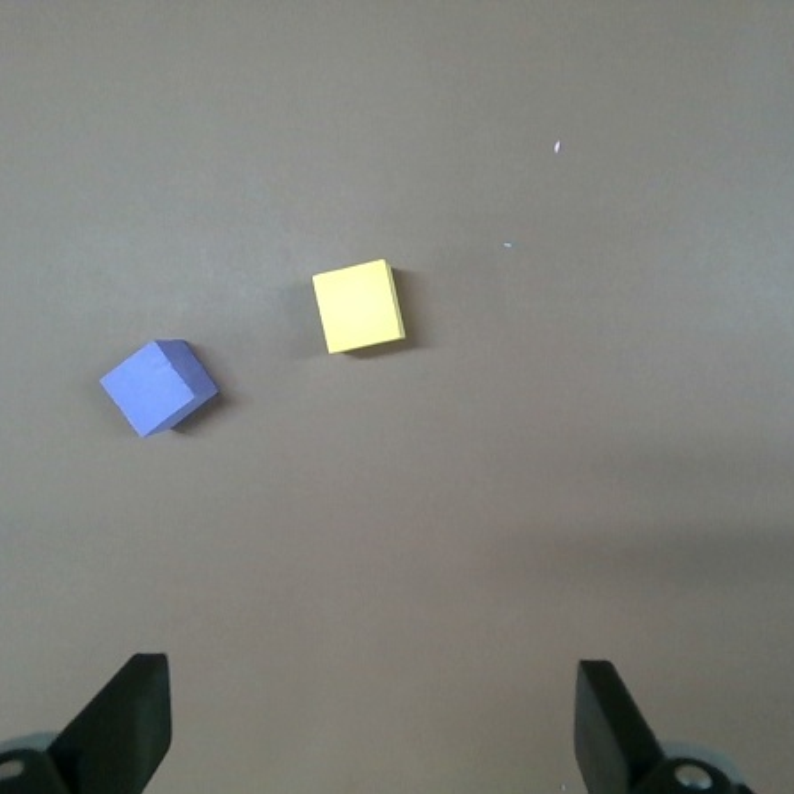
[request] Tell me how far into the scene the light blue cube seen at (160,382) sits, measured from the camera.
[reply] The light blue cube seen at (160,382) sits about 56.6 centimetres away.
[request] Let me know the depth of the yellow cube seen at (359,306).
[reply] I'd estimate 54.9 centimetres.
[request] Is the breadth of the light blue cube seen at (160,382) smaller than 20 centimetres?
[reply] Yes.
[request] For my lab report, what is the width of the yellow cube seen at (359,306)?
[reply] About 6.3 centimetres across.
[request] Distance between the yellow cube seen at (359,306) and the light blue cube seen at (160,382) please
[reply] roughly 17.7 centimetres
